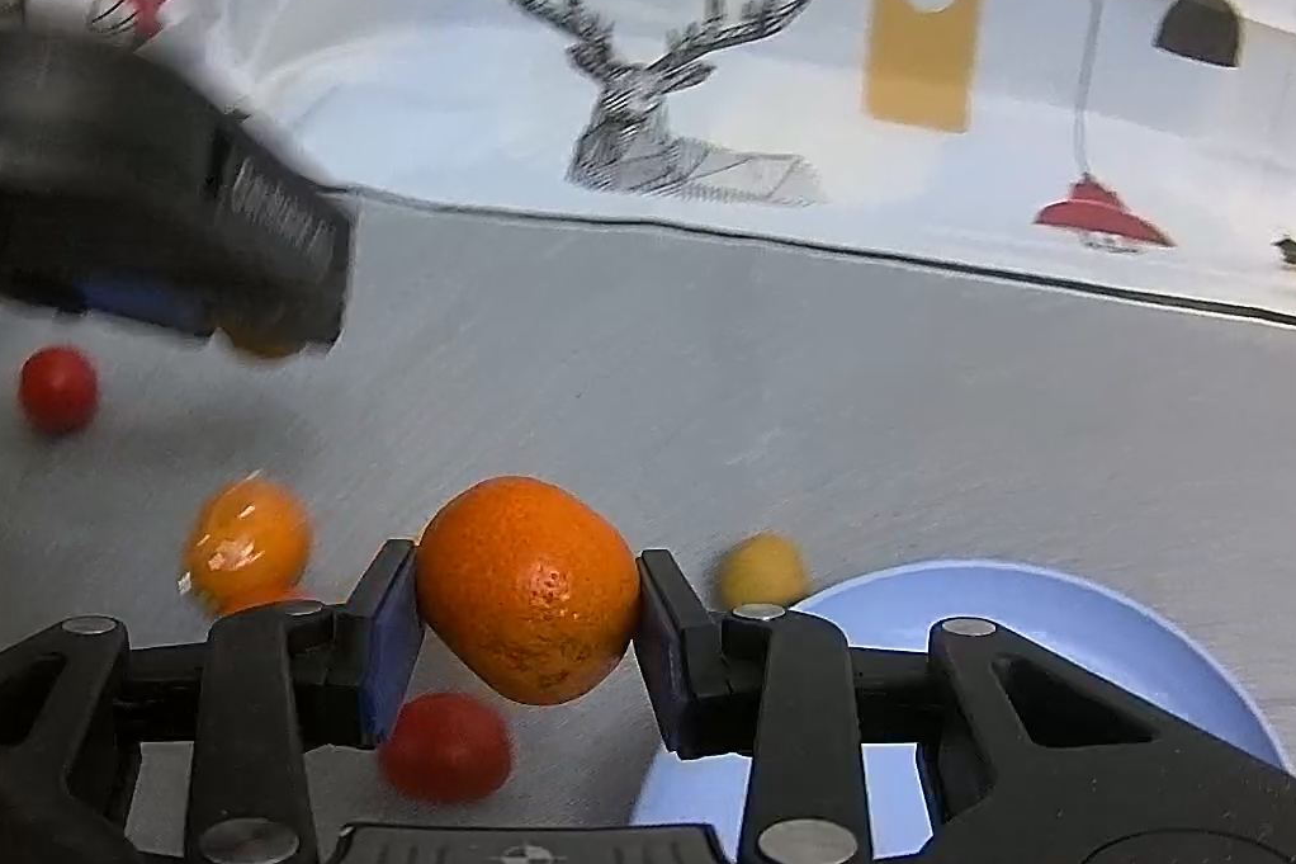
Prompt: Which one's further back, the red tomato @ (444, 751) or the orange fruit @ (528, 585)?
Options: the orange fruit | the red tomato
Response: the red tomato

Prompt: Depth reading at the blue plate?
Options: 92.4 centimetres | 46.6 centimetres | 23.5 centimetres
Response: 23.5 centimetres

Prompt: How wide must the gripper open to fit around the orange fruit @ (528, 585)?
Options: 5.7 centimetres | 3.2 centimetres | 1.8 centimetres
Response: 3.2 centimetres

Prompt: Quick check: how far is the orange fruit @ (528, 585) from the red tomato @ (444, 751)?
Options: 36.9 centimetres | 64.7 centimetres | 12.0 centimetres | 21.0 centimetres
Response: 12.0 centimetres

